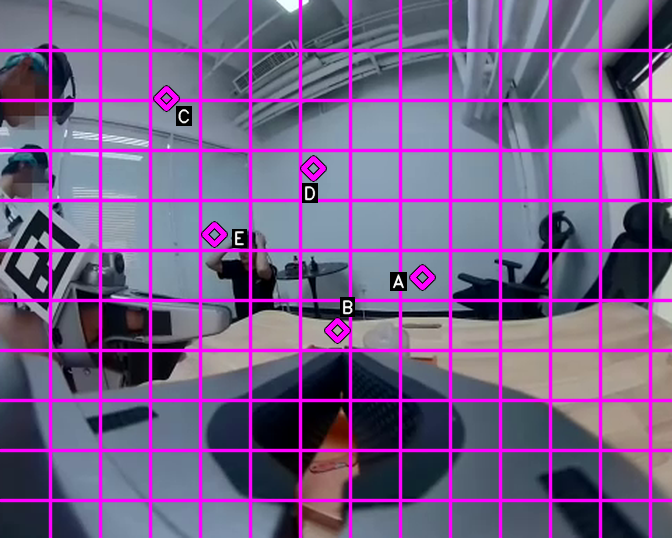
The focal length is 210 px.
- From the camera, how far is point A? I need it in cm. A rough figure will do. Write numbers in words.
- two hundred four centimetres
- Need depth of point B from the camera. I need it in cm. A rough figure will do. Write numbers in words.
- sixty-seven centimetres
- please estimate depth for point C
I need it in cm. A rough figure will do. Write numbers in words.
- one hundred forty-eight centimetres
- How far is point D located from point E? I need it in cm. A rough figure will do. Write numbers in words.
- one hundred thirty-eight centimetres
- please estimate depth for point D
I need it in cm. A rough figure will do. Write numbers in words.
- two hundred thirty centimetres
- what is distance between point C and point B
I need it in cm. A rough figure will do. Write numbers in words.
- two hundred eighty-two centimetres
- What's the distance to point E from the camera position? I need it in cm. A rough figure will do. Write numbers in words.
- two hundred nineteen centimetres
